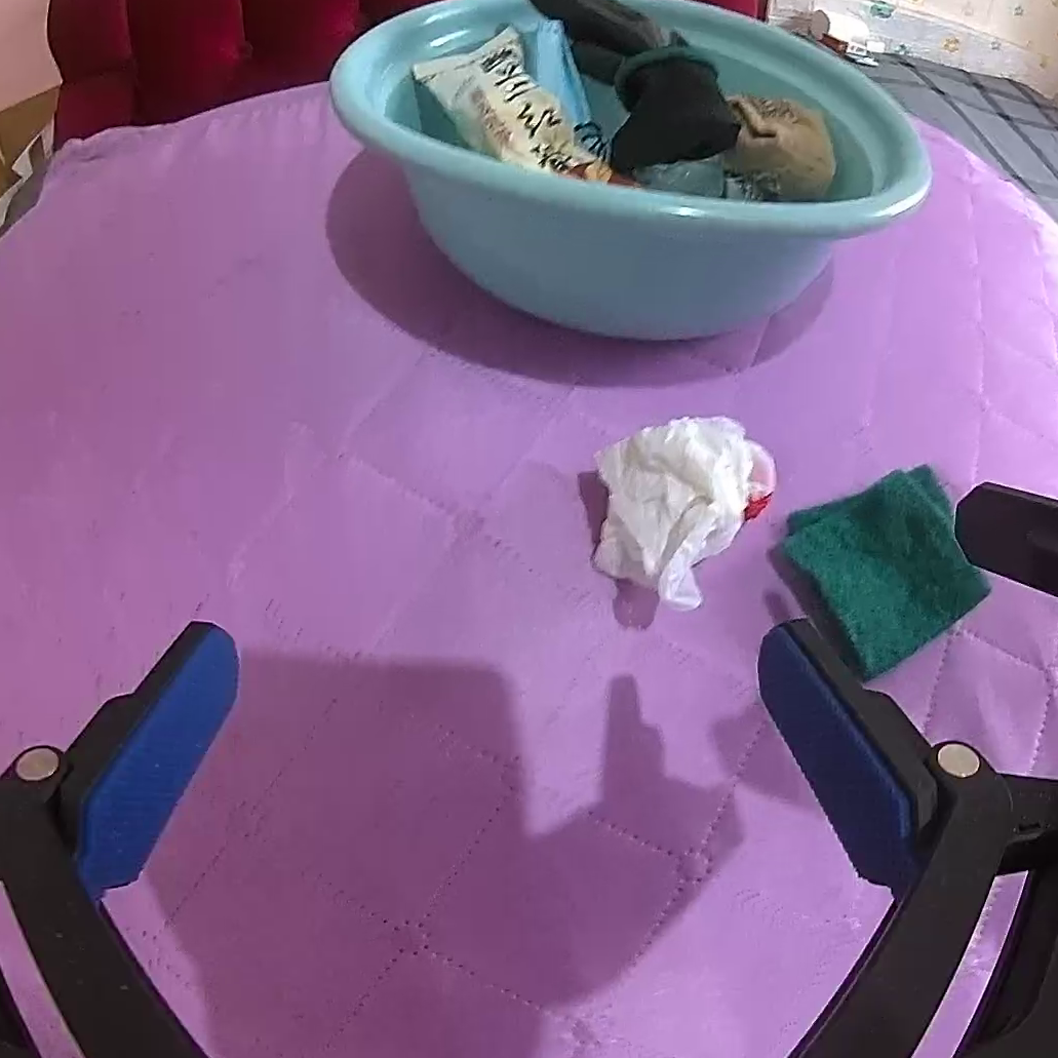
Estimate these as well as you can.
the white plastic bag at pixel column 683, row 483 grasp width (centimetres): 5
Distance (the cream snack packet at pixel column 501, row 109, the white plastic bag at pixel column 683, row 483) (centimetres): 18
